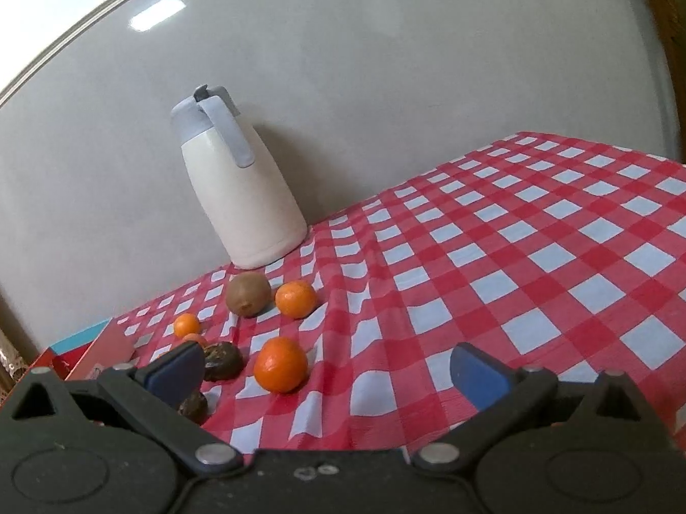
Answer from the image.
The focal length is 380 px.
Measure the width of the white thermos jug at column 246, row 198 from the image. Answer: Probably around 11.6cm.
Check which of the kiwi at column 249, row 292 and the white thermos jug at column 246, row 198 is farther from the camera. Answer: The white thermos jug, it's more distant.
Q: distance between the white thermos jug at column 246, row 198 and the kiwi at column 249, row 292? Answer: That's roughly 15.6cm.
